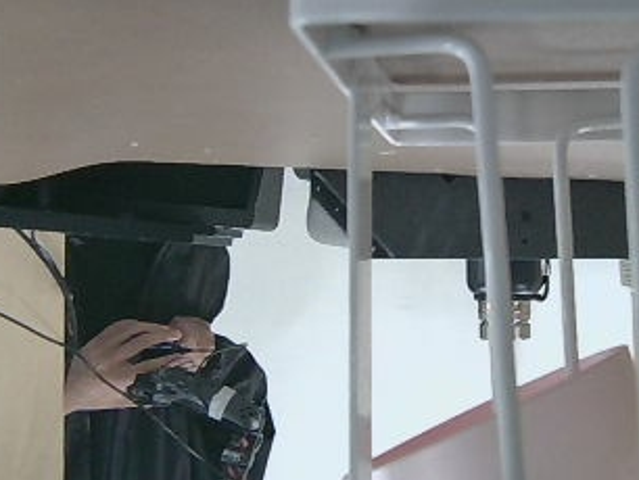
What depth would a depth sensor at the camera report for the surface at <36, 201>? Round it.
About 48 centimeters.

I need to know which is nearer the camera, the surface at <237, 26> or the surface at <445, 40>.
The surface at <445, 40>.

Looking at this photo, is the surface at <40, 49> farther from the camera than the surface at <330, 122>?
No.

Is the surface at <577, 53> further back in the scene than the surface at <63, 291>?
No.

